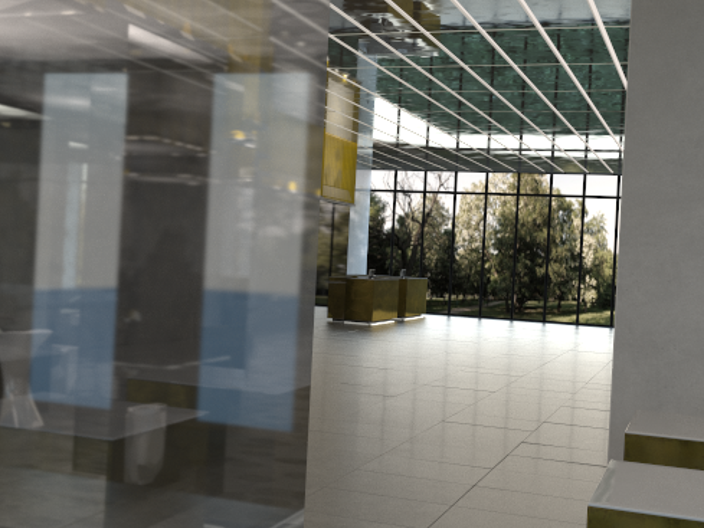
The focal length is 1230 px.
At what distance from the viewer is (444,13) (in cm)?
1892

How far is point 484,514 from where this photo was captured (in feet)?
38.1

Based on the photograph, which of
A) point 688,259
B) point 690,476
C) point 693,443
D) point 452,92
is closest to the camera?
point 690,476

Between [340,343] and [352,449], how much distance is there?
1741 centimetres

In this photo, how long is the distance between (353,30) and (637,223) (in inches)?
369

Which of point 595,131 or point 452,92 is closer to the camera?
point 452,92

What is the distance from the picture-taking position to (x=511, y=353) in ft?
107

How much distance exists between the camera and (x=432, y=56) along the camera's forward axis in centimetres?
2297

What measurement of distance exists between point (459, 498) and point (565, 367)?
17437mm

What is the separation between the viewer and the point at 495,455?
15214 mm

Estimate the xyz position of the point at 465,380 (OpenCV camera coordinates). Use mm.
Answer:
(2033, 2198, 24395)

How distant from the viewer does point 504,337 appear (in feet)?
130

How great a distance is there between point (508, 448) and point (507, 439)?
79cm

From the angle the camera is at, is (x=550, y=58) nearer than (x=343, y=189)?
Yes

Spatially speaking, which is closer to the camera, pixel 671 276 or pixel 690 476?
pixel 690 476

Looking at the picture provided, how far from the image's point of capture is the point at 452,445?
1574 centimetres

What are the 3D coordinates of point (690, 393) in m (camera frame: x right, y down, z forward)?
(2.91, 1.15, 11.99)

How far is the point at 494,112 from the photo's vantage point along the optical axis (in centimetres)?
3144

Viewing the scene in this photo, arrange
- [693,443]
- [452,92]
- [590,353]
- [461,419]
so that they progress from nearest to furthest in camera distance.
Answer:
[693,443] < [461,419] < [452,92] < [590,353]

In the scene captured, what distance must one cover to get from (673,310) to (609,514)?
6116 mm

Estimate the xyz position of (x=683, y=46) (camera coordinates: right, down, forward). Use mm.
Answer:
(2888, -1963, 12019)

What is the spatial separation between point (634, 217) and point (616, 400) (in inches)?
66.1

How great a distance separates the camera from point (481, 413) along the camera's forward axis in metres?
19.3
